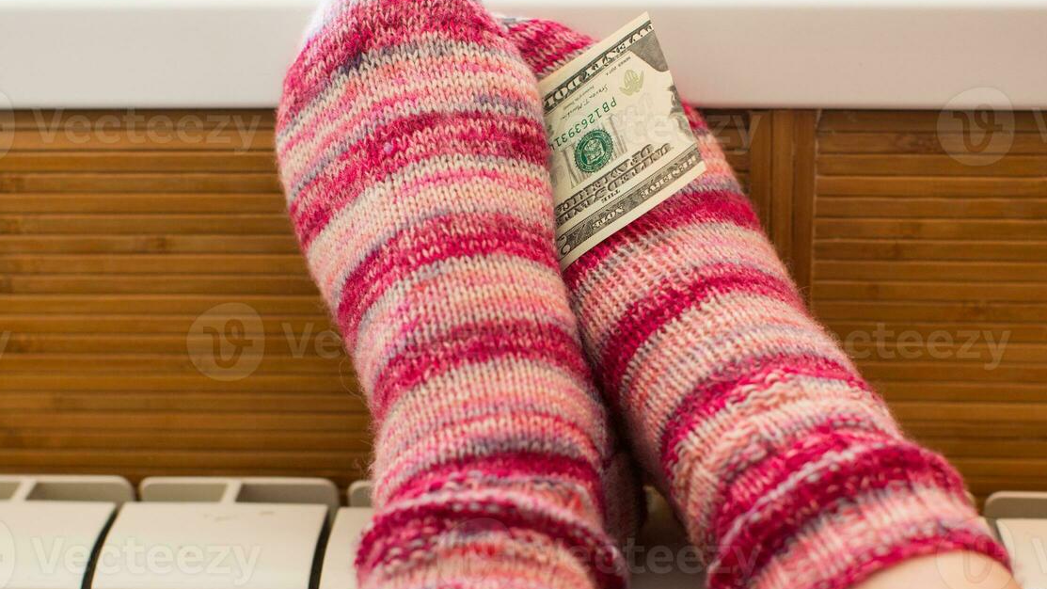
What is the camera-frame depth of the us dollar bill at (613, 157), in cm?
63.4
